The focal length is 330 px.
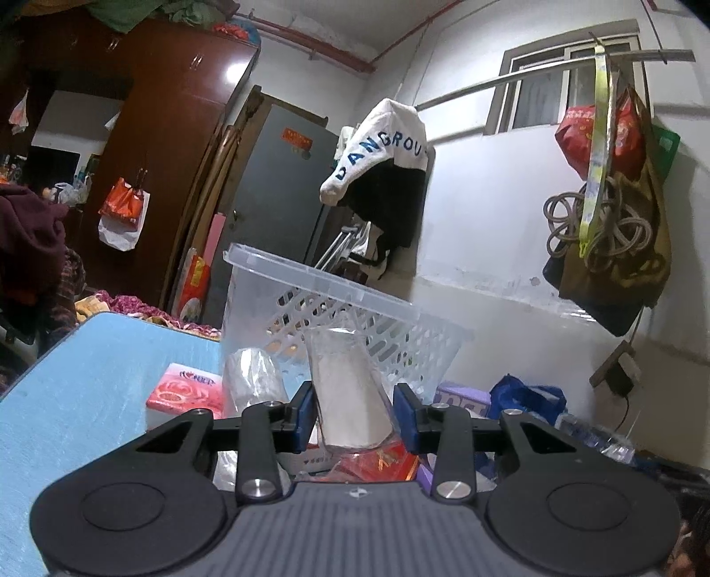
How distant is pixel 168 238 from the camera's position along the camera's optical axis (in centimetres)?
203.8

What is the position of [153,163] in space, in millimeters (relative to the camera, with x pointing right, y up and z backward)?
(-1423, 1068, -1836)

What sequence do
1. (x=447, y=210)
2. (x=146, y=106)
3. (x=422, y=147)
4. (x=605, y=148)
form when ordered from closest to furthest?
(x=605, y=148), (x=447, y=210), (x=422, y=147), (x=146, y=106)

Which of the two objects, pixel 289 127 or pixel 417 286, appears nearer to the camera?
pixel 417 286

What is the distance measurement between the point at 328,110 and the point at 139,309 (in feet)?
8.752

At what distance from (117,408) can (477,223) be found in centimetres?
124.4

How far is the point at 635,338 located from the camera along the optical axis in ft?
1.849

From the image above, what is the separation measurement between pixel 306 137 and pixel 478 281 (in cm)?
222.1

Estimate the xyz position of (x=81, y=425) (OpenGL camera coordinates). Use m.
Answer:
(-0.174, -0.070, -0.147)

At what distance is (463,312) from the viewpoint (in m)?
1.129

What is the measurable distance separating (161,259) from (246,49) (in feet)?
5.748

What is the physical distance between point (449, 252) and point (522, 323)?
48.1cm

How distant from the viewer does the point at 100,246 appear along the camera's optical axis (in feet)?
5.923

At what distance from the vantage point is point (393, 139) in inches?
53.57

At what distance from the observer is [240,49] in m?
1.810

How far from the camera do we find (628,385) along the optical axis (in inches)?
21.41

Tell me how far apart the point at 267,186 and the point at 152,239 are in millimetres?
1052

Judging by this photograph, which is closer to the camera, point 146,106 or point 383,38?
point 146,106

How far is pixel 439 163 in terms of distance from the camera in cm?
145.8

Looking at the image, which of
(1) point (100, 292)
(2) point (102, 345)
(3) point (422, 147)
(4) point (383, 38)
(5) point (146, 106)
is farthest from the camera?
(4) point (383, 38)

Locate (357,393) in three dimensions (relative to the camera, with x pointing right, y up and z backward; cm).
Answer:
(0.1, -3.4, -13.8)

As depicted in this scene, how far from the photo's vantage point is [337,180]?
1.253 m

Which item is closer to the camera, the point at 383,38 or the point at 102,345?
the point at 102,345
